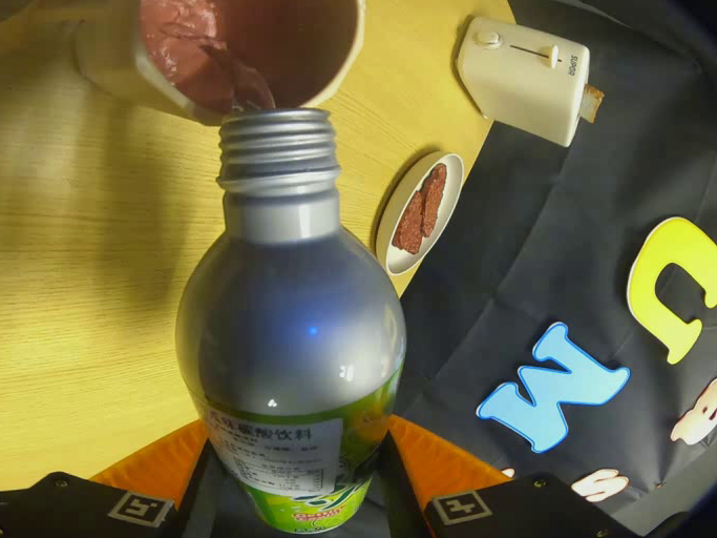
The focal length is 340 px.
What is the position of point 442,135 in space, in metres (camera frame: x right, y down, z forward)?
(0.123, -0.213, 0.441)

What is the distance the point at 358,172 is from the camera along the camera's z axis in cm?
33.8

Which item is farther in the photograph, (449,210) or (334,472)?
(449,210)

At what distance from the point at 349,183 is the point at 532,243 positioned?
0.523 meters

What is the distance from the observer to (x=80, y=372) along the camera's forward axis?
181mm

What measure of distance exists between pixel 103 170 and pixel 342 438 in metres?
0.189

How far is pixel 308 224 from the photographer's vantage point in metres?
0.075

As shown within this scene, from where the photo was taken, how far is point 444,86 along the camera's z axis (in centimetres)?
37.6

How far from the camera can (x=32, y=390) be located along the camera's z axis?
0.148m

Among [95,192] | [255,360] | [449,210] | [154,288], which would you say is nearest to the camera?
[255,360]

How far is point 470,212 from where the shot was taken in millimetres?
731

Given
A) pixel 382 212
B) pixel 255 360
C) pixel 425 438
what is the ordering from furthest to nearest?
pixel 382 212, pixel 425 438, pixel 255 360

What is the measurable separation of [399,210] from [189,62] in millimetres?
289

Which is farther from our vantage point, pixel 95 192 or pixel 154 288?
pixel 154 288

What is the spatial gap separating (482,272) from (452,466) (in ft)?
2.256

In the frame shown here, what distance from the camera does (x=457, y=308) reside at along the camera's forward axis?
764 millimetres

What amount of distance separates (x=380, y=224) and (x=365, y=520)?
0.866 meters

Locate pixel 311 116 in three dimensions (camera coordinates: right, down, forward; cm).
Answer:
(-0.9, -4.0, 7.0)

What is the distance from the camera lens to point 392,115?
0.327 metres

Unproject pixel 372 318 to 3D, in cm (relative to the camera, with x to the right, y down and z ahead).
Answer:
(0.3, 1.3, 7.9)

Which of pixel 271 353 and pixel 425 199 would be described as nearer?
pixel 271 353

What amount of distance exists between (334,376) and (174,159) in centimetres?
18.1

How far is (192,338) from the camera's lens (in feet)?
0.240
